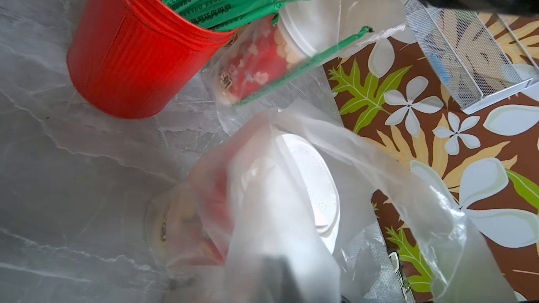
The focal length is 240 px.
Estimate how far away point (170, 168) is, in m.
0.282
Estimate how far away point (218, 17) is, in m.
0.205
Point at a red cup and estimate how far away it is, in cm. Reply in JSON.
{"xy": [138, 51], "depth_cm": 18.9}
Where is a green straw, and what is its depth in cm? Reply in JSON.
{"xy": [319, 58], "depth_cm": 28.4}
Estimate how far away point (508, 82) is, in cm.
52.9
